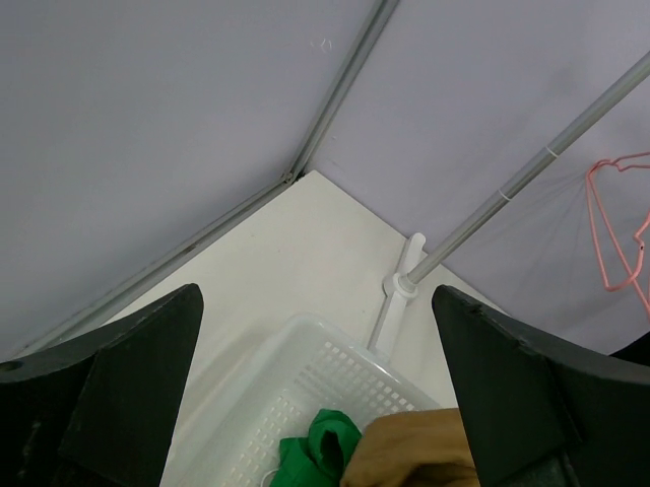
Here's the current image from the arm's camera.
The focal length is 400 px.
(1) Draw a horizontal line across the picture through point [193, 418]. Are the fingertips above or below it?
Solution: above
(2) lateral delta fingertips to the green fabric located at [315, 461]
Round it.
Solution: left 0.01 m
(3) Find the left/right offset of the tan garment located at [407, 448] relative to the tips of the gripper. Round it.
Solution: right 0.07 m
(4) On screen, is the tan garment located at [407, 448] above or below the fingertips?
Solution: below
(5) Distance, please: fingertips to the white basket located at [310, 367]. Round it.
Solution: ~0.33 m
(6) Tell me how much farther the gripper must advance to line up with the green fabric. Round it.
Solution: ~0.01 m
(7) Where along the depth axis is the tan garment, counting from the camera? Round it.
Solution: ~0.31 m
